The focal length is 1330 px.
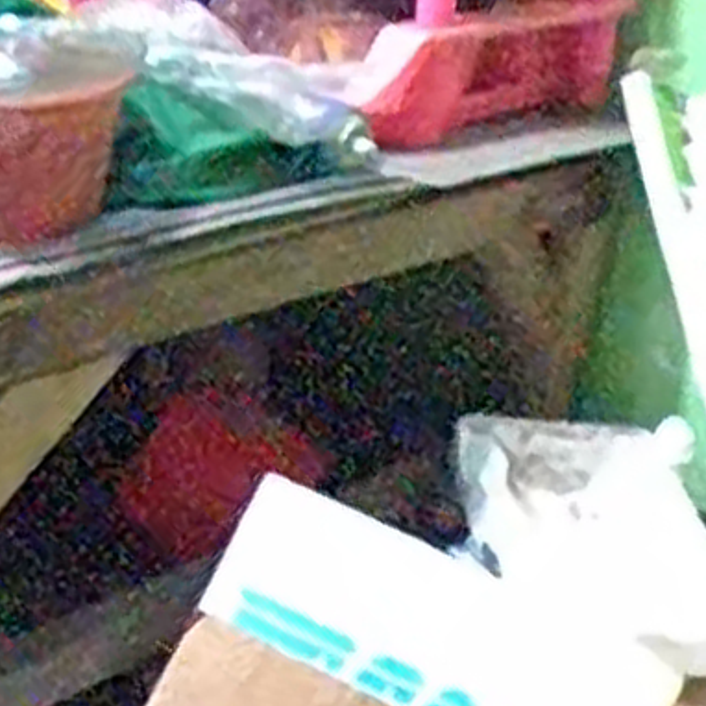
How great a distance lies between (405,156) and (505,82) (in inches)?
4.38

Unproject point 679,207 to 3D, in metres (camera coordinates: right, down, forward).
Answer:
(0.256, -0.115, 1.088)

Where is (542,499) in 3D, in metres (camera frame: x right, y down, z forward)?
(0.158, 0.124, 1.149)

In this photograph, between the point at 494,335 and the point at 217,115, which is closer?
the point at 217,115

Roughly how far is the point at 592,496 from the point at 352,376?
248mm

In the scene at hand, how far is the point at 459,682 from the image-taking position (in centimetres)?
79.1

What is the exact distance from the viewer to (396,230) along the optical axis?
1023mm

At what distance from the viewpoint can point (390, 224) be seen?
1.013 metres

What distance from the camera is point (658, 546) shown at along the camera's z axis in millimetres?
1147

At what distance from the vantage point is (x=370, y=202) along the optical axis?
3.206 ft

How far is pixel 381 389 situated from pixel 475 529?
0.140m

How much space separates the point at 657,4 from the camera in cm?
113.1

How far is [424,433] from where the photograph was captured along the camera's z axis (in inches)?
45.22

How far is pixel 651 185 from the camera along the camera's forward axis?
3.597 ft

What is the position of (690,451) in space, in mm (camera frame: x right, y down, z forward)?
(282, 83, 1163)

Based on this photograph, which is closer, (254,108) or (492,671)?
(492,671)

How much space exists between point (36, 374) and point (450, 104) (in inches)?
15.53

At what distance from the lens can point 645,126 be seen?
1.099 meters

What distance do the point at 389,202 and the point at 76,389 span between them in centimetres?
29.8

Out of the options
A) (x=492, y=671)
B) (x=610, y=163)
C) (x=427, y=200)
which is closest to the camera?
(x=492, y=671)

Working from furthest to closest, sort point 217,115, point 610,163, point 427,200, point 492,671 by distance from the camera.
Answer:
point 610,163 > point 427,200 > point 217,115 > point 492,671

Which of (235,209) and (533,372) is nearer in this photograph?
(235,209)

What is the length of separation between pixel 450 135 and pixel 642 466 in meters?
0.346
